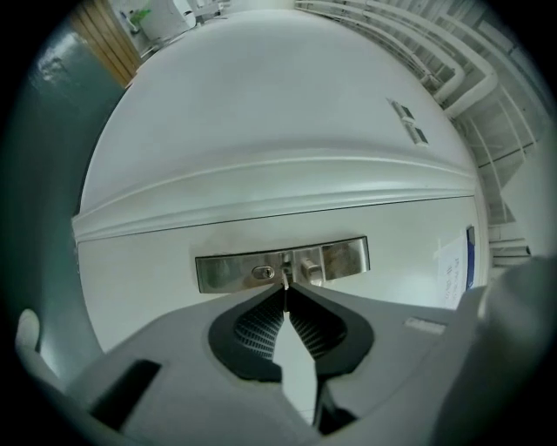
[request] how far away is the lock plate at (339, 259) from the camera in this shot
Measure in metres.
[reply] 0.219
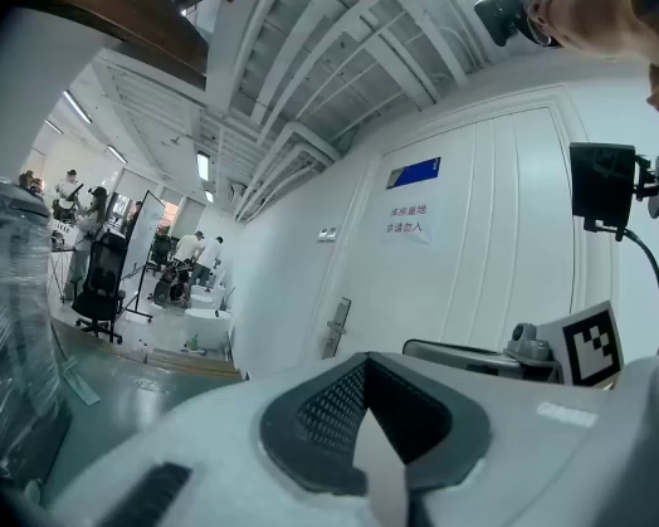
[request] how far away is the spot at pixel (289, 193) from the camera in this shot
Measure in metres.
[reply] 2.517
